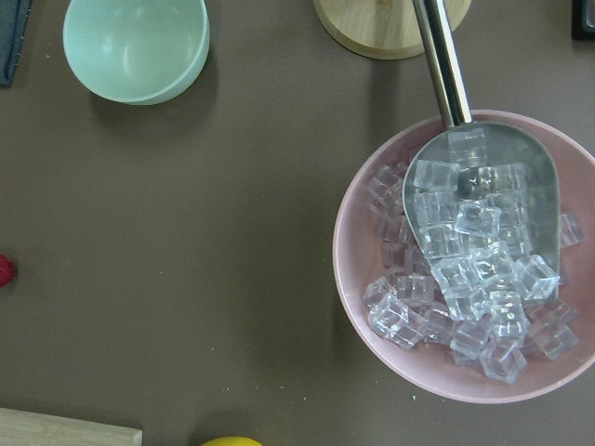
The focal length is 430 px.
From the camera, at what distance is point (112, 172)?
43.4 centimetres

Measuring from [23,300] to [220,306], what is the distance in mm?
207

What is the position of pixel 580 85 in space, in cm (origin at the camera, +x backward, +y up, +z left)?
(-38.4, 12.2, -25.3)

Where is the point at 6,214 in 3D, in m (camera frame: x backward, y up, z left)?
(-0.445, 0.008, 0.304)

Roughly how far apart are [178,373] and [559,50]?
0.463 metres

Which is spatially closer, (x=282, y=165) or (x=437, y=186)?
(x=437, y=186)

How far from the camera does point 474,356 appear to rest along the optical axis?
1.018 feet

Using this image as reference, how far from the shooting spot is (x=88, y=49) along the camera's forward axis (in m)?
0.403

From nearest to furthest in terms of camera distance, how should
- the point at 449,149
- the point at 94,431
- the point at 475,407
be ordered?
1. the point at 449,149
2. the point at 475,407
3. the point at 94,431

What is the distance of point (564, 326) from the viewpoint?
0.994 ft

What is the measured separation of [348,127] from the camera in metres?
0.407

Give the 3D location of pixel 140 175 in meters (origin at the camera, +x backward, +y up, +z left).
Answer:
(-0.430, 0.047, 0.158)

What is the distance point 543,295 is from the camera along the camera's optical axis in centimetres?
29.7

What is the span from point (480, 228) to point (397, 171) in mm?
74

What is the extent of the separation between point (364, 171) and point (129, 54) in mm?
279

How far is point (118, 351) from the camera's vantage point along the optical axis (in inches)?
16.58

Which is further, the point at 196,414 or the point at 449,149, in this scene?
the point at 196,414

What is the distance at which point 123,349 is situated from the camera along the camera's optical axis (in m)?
0.421

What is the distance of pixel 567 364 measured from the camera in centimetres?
29.1

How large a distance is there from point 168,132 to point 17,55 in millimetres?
190

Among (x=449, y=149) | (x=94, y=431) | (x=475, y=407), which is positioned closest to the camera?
(x=449, y=149)

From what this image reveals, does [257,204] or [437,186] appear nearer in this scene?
[437,186]

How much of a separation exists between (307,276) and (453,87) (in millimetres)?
208
